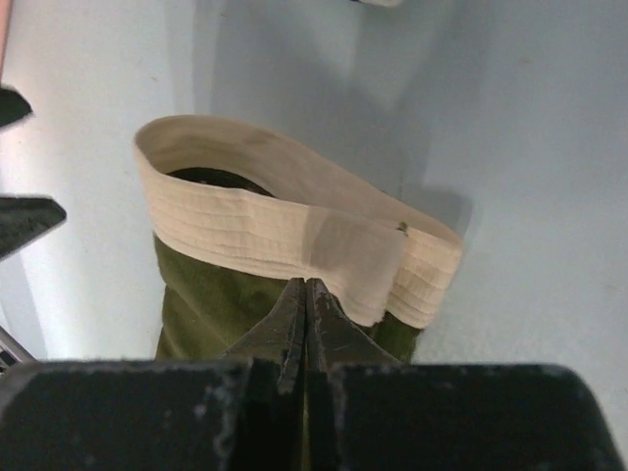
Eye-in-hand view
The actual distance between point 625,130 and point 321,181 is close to 93 mm.
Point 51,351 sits 445 mm from the camera.
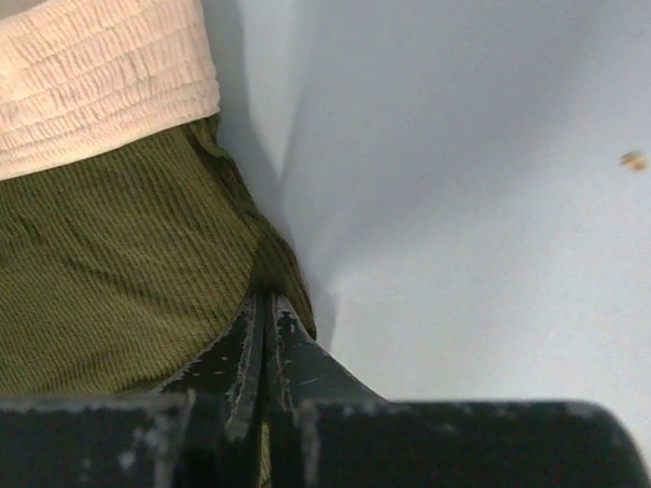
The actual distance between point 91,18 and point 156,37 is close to 15 mm.
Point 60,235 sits 144 mm from the camera.
